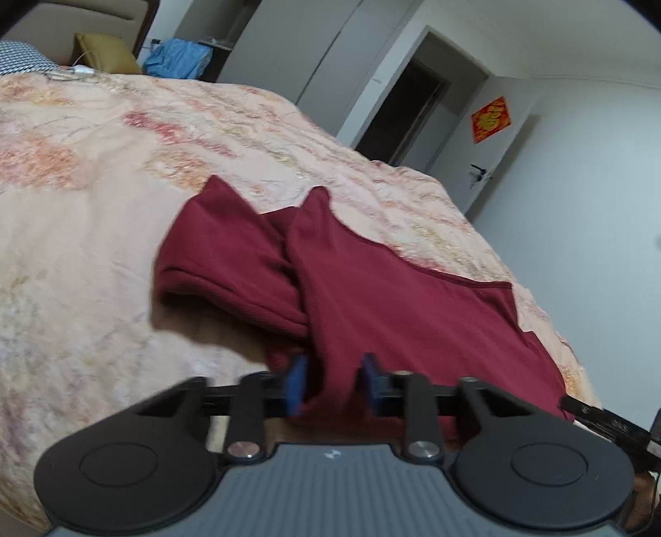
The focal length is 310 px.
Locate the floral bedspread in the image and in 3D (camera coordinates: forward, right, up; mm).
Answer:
(103, 198), at (189, -186, 71)

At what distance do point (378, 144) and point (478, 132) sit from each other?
189.8 centimetres

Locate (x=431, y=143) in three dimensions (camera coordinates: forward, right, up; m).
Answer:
(3.692, 1.313, 1.932)

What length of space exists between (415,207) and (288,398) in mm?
872

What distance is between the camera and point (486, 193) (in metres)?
2.53

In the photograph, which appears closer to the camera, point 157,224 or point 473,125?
point 157,224

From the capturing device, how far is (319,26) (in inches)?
80.58

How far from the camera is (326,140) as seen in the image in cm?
132.5

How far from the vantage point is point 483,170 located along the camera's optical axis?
2.16 meters

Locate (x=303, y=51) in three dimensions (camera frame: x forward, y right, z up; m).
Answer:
(2.184, -0.278, 2.126)

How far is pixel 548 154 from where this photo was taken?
1.91 metres

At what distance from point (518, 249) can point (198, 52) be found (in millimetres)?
2975

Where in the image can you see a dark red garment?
(372, 289)

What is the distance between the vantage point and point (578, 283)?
1.45m

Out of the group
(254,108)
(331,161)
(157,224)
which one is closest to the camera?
(157,224)

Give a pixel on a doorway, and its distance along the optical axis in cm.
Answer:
(405, 111), 372.3 cm

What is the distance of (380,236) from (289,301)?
1.174 ft

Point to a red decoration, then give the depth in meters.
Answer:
[491, 120], 2.168 meters

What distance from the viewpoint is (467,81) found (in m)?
2.96

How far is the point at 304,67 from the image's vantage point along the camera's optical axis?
2.27 metres

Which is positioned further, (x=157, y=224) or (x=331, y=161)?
(x=331, y=161)
